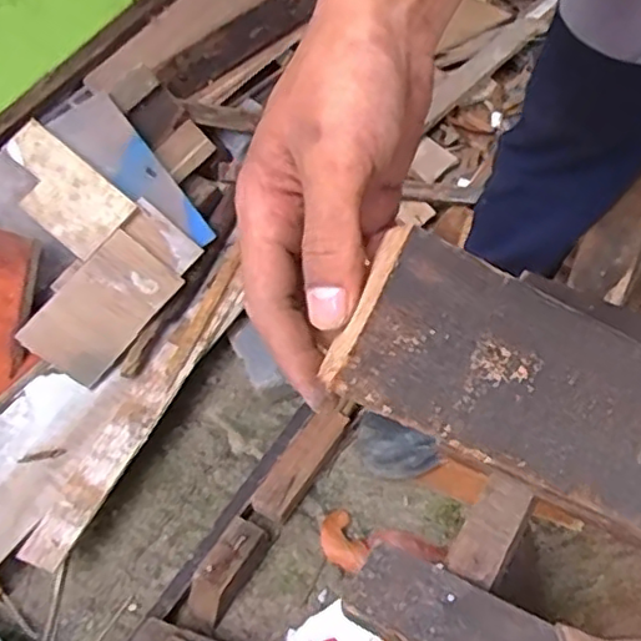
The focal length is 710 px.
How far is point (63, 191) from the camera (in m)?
0.932
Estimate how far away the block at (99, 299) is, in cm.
93.9
